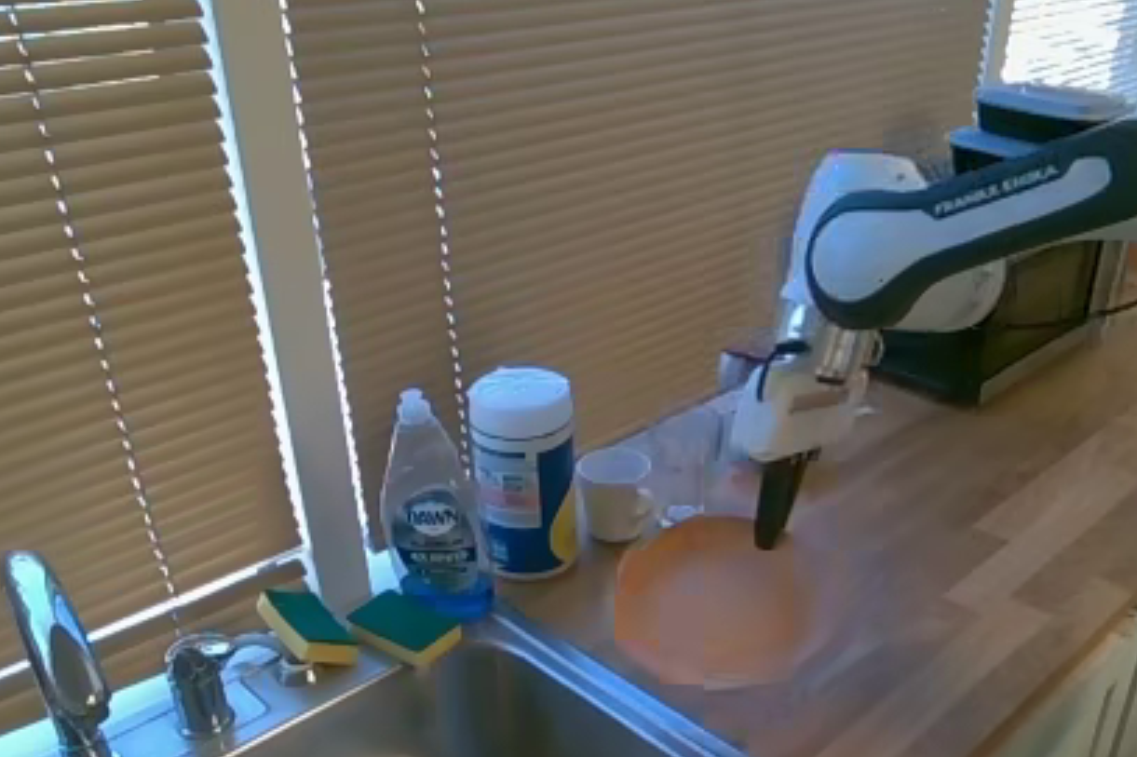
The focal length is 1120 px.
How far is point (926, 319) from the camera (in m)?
0.853
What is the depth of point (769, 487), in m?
1.014
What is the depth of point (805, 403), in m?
0.960
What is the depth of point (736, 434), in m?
0.929
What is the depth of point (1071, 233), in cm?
73.1
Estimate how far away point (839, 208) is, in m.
0.821
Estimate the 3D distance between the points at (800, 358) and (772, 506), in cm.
14.5
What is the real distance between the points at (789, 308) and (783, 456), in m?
0.130
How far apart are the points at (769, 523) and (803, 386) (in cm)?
14.9
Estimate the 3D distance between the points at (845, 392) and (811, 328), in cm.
11.3
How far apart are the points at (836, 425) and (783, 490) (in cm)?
8.5
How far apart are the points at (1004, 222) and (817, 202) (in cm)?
21.2
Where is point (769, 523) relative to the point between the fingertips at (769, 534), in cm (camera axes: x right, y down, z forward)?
-0.2, -1.1, -1.3
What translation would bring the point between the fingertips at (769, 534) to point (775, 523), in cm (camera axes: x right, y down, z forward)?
0.3, -1.1, -1.6
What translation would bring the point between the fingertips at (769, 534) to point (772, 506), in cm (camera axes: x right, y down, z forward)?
0.0, -2.6, -2.1
